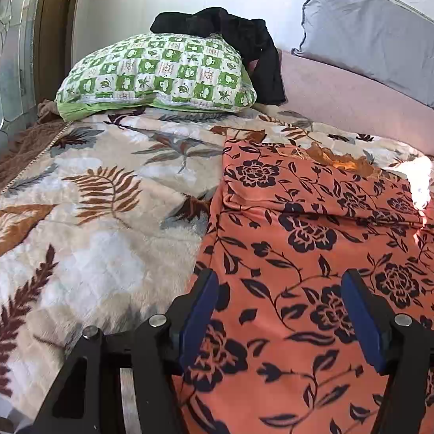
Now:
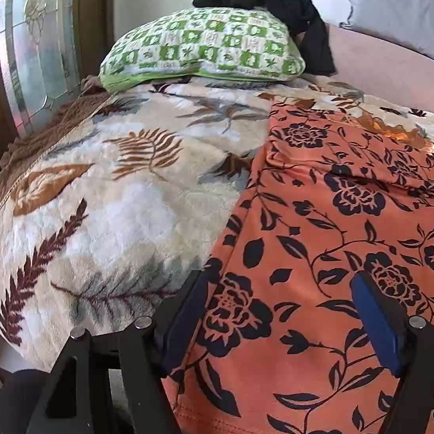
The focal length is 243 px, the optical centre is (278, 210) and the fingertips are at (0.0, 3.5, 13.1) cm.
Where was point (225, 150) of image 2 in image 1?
[183, 192]
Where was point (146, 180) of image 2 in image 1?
[111, 228]
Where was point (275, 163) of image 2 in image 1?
[232, 206]
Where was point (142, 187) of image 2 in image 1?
[108, 235]
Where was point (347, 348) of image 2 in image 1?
[315, 372]
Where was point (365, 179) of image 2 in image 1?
[317, 214]
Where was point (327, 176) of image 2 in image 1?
[281, 217]
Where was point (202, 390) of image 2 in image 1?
[197, 423]
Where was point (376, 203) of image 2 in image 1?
[328, 239]
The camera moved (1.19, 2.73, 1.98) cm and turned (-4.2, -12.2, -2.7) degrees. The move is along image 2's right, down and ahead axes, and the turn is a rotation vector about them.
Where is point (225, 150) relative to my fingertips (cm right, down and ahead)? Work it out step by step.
Match in image 1: (183, 192)
Lens distortion: too large to triangulate
Depth by eye ≈ 32.6 cm
Right of the camera ≈ -7.4 cm
Down from the camera ≈ -8.5 cm
Offset = (right, down, depth) - fingertips = (-7.4, -8.5, 32.6) - (0.0, 3.5, 13.1) = (-7.4, -12.0, 19.5) cm
If I closed now, would that point be between the fingertips? no
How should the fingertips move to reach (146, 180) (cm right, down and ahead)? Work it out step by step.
Match in image 1: (111, 228)
Lens distortion: too large to triangulate
Depth by eye ≈ 23.8 cm
Right of the camera ≈ -14.6 cm
Down from the camera ≈ -3.3 cm
Offset = (right, down, depth) - fingertips = (-14.6, -3.3, 23.8) - (0.0, 3.5, 13.1) = (-14.6, -6.8, 10.7) cm
If I closed now, would that point be between the fingertips? no
